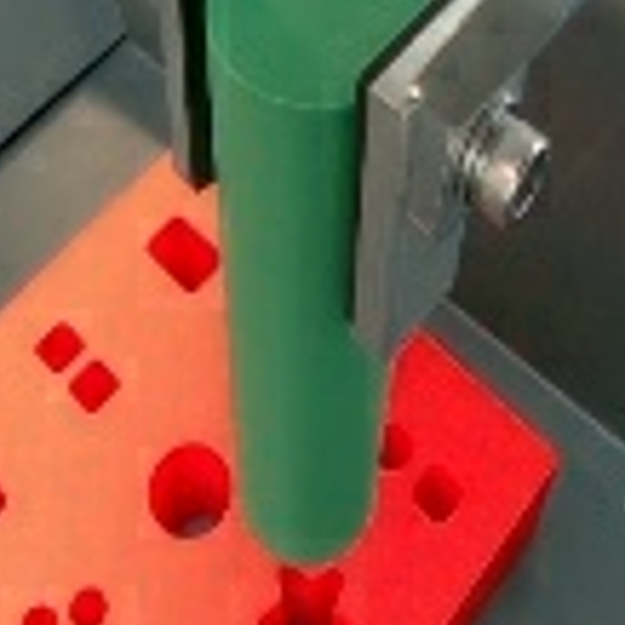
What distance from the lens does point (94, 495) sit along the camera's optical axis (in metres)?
0.374

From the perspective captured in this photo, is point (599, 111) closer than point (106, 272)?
Yes

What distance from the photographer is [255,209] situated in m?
0.130

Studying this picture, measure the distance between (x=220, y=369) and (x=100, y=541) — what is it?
8.1cm

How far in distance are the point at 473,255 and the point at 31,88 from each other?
0.931 ft

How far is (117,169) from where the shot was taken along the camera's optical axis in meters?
0.537

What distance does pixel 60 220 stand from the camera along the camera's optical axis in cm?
51.9

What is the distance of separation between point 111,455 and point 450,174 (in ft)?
0.976

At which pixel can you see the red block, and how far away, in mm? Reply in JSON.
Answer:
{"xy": [2, 530], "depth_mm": 365}

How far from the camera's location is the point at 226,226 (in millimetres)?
140

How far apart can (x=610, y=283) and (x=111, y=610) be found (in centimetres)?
25.2

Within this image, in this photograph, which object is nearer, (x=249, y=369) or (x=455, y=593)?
(x=249, y=369)

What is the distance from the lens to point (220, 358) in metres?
0.409

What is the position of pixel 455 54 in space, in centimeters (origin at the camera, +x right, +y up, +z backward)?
(1.7, 2.3, -11.1)

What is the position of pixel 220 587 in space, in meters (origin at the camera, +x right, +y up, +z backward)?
(-0.037, -0.084, -0.355)

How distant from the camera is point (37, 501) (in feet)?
1.220

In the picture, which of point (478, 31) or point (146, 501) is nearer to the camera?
point (478, 31)

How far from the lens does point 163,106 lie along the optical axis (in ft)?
1.844
